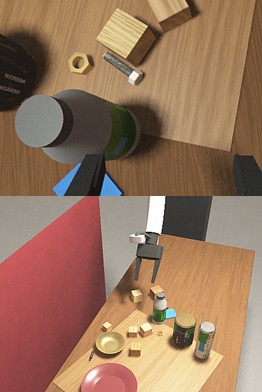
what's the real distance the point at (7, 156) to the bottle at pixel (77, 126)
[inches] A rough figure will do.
7
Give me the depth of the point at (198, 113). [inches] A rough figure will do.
12
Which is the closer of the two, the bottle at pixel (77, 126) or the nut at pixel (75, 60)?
bottle
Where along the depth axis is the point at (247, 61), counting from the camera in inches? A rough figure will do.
12
